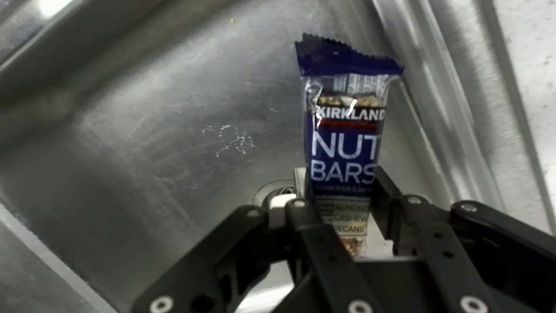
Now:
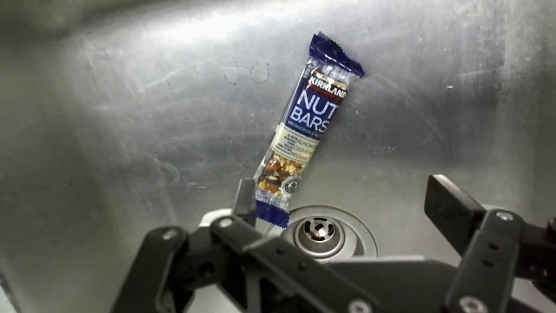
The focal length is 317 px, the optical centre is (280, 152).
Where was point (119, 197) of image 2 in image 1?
[143, 209]
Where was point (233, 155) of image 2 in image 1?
[204, 161]
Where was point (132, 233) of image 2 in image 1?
[160, 230]
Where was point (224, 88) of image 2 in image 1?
[179, 119]
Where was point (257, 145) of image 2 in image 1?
[216, 150]
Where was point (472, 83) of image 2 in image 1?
hidden
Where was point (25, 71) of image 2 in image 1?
[54, 149]
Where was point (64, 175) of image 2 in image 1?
[99, 205]
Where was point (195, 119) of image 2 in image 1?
[169, 145]
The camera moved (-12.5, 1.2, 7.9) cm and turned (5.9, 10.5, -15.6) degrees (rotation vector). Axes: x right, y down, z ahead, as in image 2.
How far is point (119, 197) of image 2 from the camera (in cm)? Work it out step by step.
Match in image 1: (143, 209)
Lens distortion: small
Corrected for the turn = (143, 209) rotated by (-5.9, -10.5, 15.6) degrees = (47, 198)
Disparity in x = 47 − 119 = -72 px
Pixels from centre = 47 − 280 = -233 px
Depth = (focal length × move right − pixels from centre × move ahead) ÷ disparity = (317 × (-12.5) − (-233) × 7.9) ÷ (-72) = (-3962.5 − (-1840.7)) ÷ (-72) = -2121.8 ÷ (-72) = 29.5 cm
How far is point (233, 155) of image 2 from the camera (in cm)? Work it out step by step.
Match in image 1: (204, 161)
Lens distortion: small
Corrected for the turn = (204, 161) rotated by (-5.9, -10.5, 15.6) degrees = (135, 165)
Disparity in x = 135 − 233 = -98 px
Pixels from centre = 135 − 280 = -145 px
Depth = (focal length × move right − pixels from centre × move ahead) ÷ disparity = (317 × (-12.5) − (-145) × 7.9) ÷ (-98) = (-3962.5 − (-1145.5)) ÷ (-98) = -2817 ÷ (-98) = 28.7 cm
